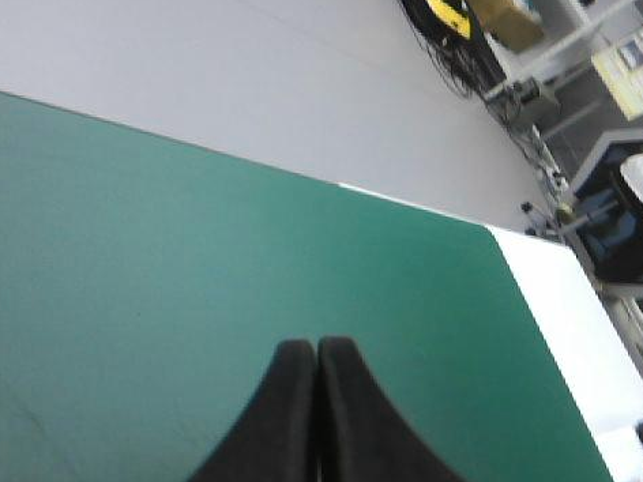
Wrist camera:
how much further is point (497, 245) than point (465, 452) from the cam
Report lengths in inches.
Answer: 15.1 inches
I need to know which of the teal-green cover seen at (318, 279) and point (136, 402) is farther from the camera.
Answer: The teal-green cover seen at (318, 279)
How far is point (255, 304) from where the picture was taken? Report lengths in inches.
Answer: 23.8 inches
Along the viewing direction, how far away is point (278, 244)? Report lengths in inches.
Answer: 26.6 inches
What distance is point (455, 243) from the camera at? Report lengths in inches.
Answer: 38.9 inches
